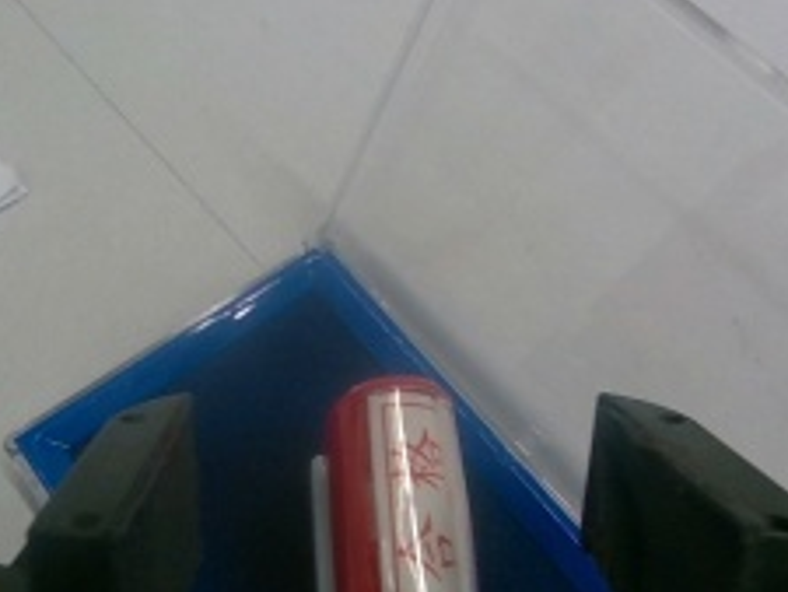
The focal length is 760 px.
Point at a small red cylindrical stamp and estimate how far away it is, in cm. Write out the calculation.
Location: (401, 506)
Edge pixels: (335, 530), (467, 520)
Size in the image = √((467 − 335)² + (530 − 520)²) = 132 px
Actual size ≈ 2.3 cm
Depth = focal length × actual size ÷ size in the image = 760 × 2.3 ÷ 132 = 13.2 cm
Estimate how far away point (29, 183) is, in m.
0.205
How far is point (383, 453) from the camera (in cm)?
13.3
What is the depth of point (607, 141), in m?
0.216
